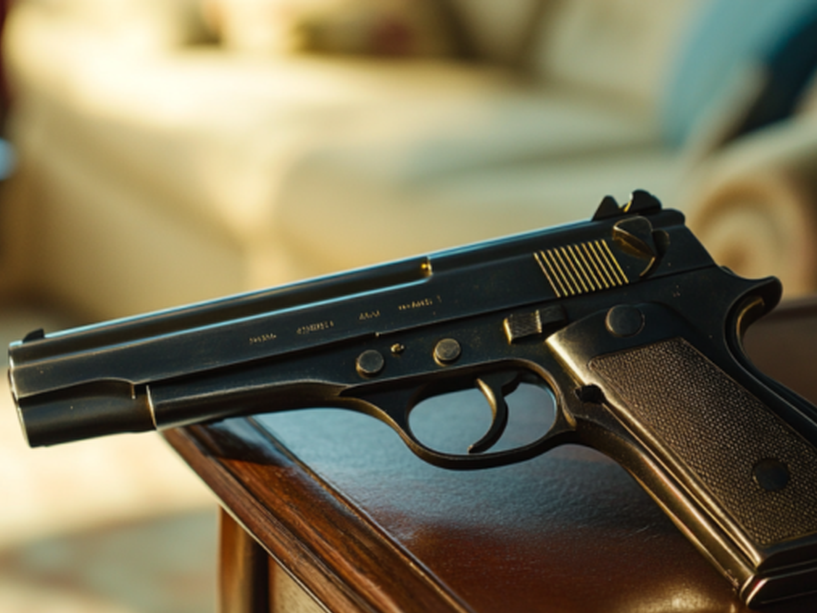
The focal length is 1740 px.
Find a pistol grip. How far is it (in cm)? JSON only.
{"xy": [740, 458], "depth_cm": 40.8}
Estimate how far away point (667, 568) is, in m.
0.40
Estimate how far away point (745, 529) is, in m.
0.39
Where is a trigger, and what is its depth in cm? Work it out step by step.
Location: (498, 407)
Opposite edges: (482, 452), (503, 373)
Size in pixels = √((503 - 482)² + (452 - 373)²) = 82 px
Actual size ≈ 2.0 cm
Distance = focal length · actual size / size in pixels = 1740 · 2.0 / 82 = 42.4 cm
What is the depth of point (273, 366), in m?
0.43
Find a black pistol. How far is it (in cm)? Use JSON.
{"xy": [511, 333], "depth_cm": 43.4}
